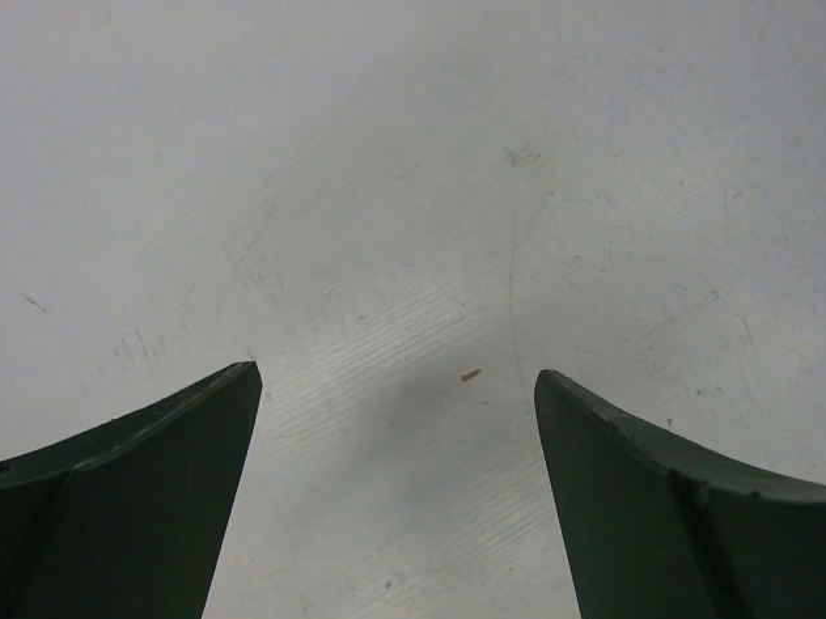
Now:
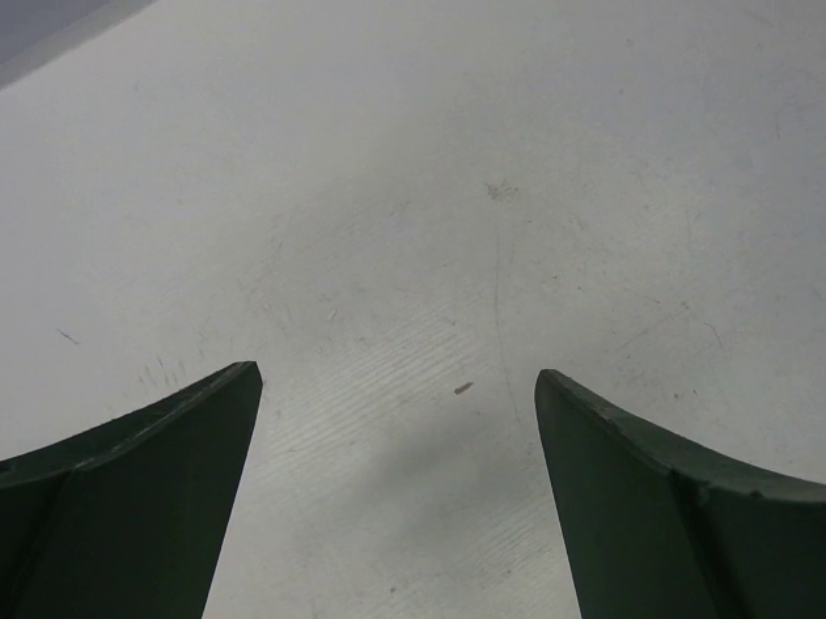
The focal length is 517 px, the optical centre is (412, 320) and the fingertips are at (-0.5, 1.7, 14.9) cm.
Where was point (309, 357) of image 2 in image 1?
[303, 335]
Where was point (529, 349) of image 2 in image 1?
[545, 335]
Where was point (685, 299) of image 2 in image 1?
[716, 287]
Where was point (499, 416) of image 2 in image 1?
[508, 407]
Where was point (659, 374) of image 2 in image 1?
[682, 368]
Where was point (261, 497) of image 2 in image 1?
[249, 484]
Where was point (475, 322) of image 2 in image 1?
[487, 303]
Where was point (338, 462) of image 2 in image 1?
[332, 450]
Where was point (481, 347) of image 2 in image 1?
[492, 331]
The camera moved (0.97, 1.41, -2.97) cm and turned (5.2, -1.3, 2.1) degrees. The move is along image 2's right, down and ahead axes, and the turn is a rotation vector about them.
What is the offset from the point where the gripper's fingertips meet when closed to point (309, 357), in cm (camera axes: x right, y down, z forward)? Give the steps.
In image 1: (303, 335)
Lens distortion: small
With the camera's turn undone = (303, 335) rotated by (-5.2, 1.3, -2.1) degrees = (316, 386)
Disparity in y = 386 - 357 = 29 px
Pixels from centre = 386 - 320 = 66 px
Depth = (focal length · move down - pixels from centre · move ahead) / disparity = (517 · 1.41 - 66 · (-2.97)) / 29 = (728.97 - (-196.02)) / 29 = 924.99 / 29 = 31.9 cm
Right of the camera = (x - centre x) · depth / focal length = (309 - 412) · 31.9 / 517 = -6.4 cm
Down from the camera = (y - centre y) · depth / focal length = (357 - 320) · 31.9 / 517 = 2.3 cm
Offset = (right, down, depth) - fingertips = (-6.4, 2.3, 31.9) - (-0.5, 1.7, 14.9) = (-5.9, 0.6, 17.0) cm
Between the fingers? no
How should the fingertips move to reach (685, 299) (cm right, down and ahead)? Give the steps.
In image 1: (716, 287)
Lens distortion: small
With the camera's turn undone = (716, 287) rotated by (-5.2, 1.3, -2.1) degrees = (731, 322)
Disparity in x = 731 - 685 = 46 px
Pixels from centre = 731 - 412 = 319 px
Depth = (focal length · move right - pixels from centre · move ahead) / disparity = (517 · 0.97 - 319 · (-2.97)) / 46 = (501.49 - (-947.43)) / 46 = 1448.92 / 46 = 31.5 cm
Right of the camera ≈ 16.8 cm
Down from the camera ≈ -1.3 cm
Offset = (right, down, depth) - fingertips = (16.8, -1.3, 31.5) - (-0.5, 1.7, 14.9) = (17.3, -3.0, 16.6) cm
Between the fingers? no
